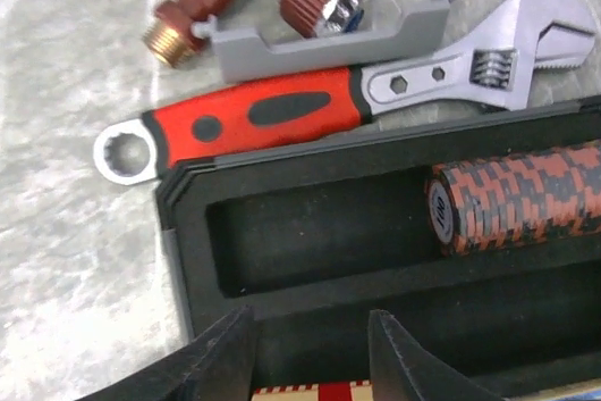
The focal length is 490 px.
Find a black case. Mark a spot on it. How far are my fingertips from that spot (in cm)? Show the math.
Where the fingertips would meet: at (309, 318), depth ≈ 14.9 cm
Black case: at (297, 235), depth ≈ 22.4 cm
Ahead = object depth − fingertip depth = 22.4 − 14.9 = 7.5 cm
Right of the fingertips ≈ -0.8 cm
Down from the fingertips ≈ -2.8 cm
Distance = √(ahead² + right² + down²) = √(7.5² + (-0.8)² + (-2.8)²) = 8.0 cm
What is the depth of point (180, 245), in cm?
19.9
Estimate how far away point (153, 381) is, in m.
0.09
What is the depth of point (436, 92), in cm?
24.3
